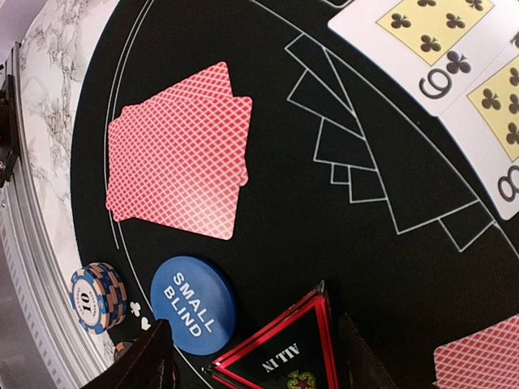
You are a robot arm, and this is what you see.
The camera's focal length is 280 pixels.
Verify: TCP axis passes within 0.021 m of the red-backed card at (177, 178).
no
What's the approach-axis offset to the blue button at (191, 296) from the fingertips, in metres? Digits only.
0.025
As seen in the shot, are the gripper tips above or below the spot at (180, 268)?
below
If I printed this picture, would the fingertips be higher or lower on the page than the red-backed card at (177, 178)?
lower
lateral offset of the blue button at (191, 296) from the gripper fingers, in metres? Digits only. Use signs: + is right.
-0.029
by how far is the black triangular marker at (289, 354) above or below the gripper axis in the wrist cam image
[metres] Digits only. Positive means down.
0.011
